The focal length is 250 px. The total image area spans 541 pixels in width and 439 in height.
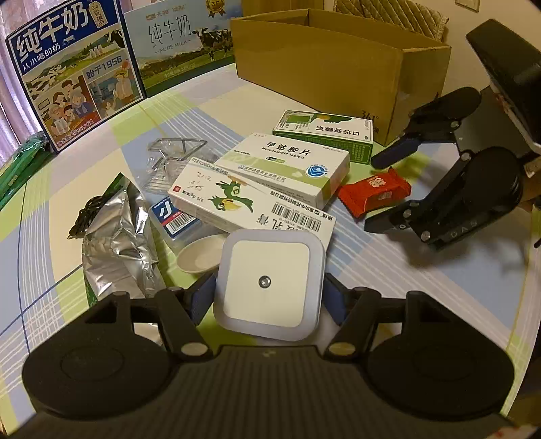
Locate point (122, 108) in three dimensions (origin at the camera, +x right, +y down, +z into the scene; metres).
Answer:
(-0.293, -0.216, 0.411)

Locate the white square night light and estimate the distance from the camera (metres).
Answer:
(268,282), 0.133 metres

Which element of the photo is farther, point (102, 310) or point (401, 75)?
point (401, 75)

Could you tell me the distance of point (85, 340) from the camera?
2.04 inches

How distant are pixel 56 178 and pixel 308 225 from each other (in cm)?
40.4

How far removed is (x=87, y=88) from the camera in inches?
13.02

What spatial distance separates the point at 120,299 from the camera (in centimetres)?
8.1

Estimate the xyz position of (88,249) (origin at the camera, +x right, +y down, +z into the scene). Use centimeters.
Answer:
(-14.3, 2.6, 16.1)

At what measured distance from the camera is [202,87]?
0.43 meters

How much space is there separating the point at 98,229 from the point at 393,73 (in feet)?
1.05

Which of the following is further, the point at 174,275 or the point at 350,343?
the point at 174,275

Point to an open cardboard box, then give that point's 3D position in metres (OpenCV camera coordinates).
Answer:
(338,64), at (0.084, -0.185, 0.259)

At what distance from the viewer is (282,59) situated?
1.079 feet

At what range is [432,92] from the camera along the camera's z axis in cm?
29.3

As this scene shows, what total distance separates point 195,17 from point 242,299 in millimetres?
535

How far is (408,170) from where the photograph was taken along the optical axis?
25.6 centimetres

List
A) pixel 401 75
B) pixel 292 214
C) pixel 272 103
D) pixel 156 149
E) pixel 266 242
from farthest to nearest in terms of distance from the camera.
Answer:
pixel 272 103 > pixel 156 149 > pixel 401 75 > pixel 292 214 > pixel 266 242

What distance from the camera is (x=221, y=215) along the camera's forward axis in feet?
0.57

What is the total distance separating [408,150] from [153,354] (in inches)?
9.69
